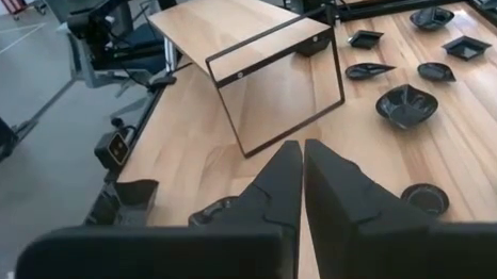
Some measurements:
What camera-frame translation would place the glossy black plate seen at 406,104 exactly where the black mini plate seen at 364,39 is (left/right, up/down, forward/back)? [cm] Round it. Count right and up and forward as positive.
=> 0, 14, 23
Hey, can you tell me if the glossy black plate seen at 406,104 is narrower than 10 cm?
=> Yes.
